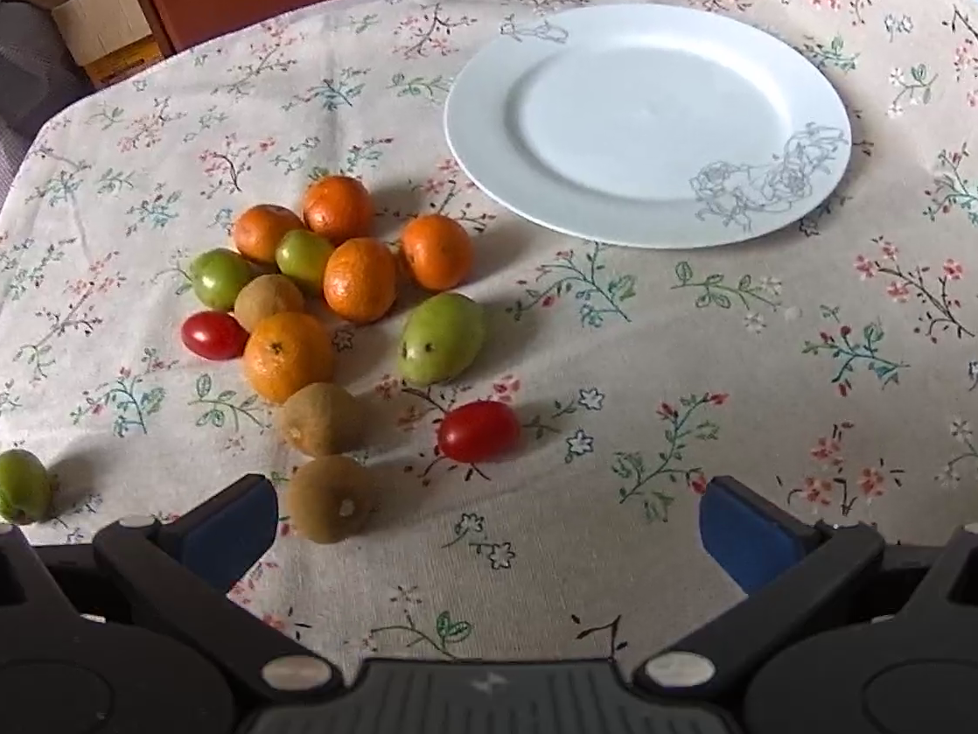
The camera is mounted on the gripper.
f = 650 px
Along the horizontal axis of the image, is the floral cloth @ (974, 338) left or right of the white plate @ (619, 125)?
right
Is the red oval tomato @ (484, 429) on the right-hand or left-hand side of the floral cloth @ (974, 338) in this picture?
left
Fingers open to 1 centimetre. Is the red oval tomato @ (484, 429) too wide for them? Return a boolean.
true
